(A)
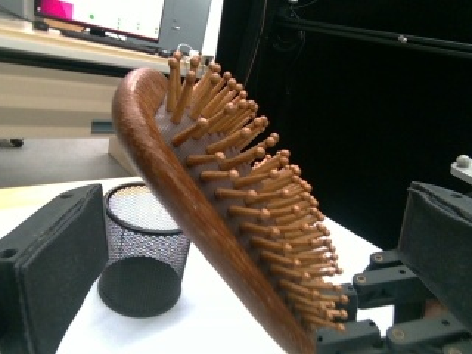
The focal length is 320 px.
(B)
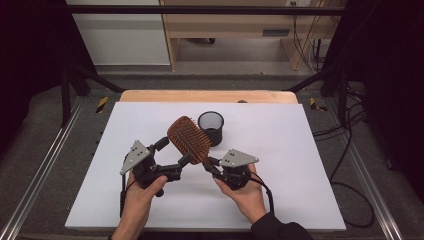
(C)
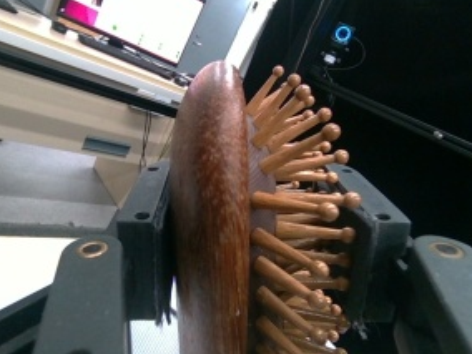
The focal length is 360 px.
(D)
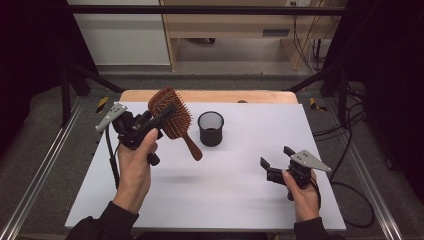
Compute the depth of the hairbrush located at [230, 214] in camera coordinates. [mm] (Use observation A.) 113 mm
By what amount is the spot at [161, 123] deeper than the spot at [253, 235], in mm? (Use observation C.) 1557 mm
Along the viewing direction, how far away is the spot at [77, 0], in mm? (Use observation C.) 1490 mm
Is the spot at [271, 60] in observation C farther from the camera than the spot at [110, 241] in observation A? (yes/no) Yes
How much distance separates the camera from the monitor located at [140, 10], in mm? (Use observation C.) 1633 mm
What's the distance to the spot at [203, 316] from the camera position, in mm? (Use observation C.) 75 mm
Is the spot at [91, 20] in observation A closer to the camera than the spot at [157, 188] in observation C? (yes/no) No
